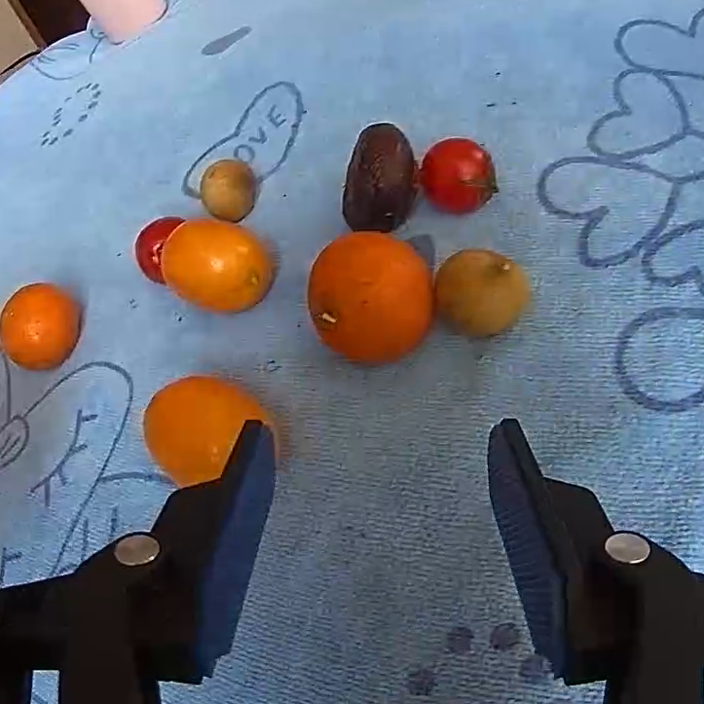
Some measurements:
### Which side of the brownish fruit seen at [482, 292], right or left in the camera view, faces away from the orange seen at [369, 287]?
right

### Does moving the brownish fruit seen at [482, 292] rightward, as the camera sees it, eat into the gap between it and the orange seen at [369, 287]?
no

